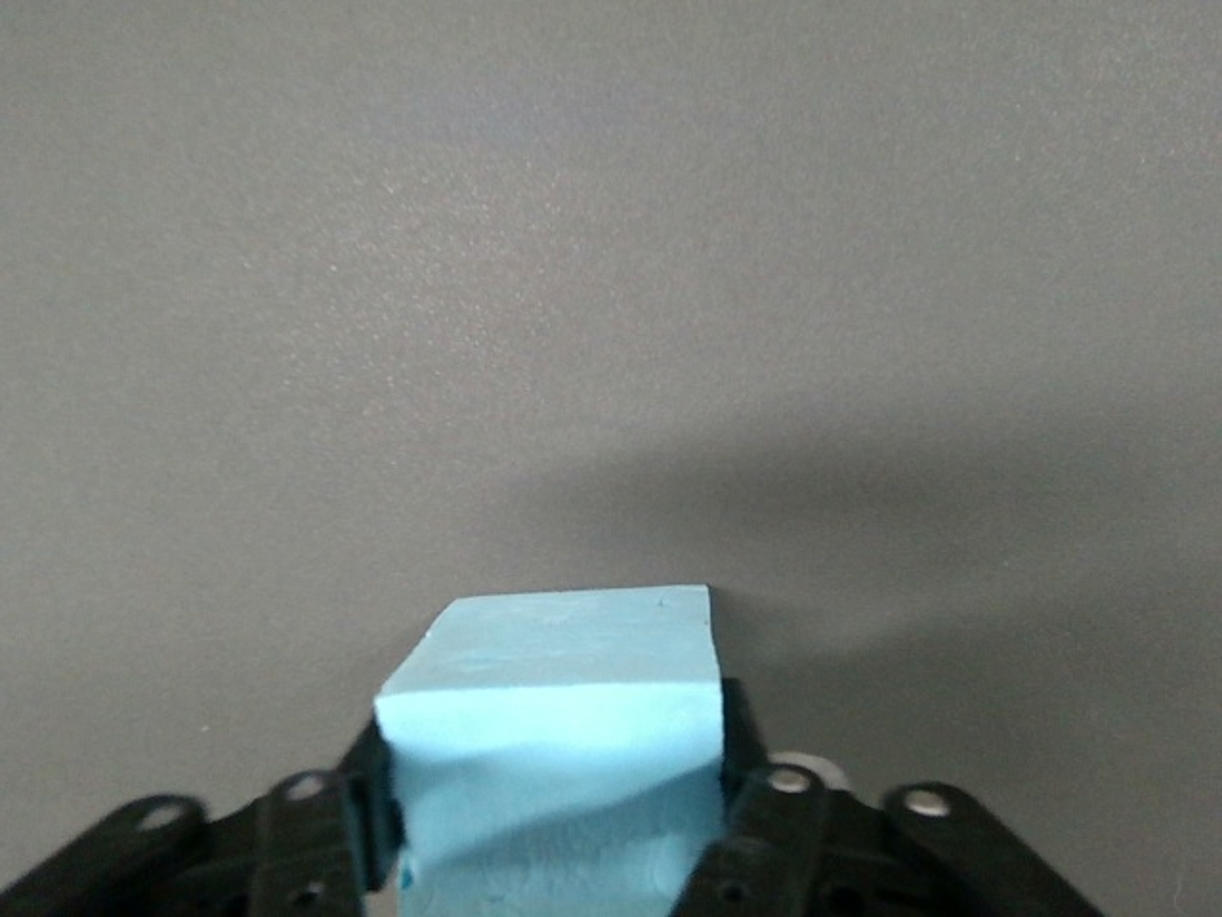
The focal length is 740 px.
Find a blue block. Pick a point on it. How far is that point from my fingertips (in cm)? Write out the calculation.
Where the fingertips would meet: pixel (570, 746), depth ≈ 16.4 cm
Blue block: pixel (548, 721), depth ≈ 12.7 cm
Ahead = object depth - fingertip depth = 12.7 - 16.4 = -3.7 cm
Right of the fingertips ≈ -0.1 cm
Down from the fingertips ≈ -1.8 cm
Distance = √(ahead² + right² + down²) = √((-3.7)² + (-0.1)² + (-1.8)²) = 4.1 cm
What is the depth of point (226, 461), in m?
0.183
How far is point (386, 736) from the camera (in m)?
0.130
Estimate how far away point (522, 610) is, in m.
0.170
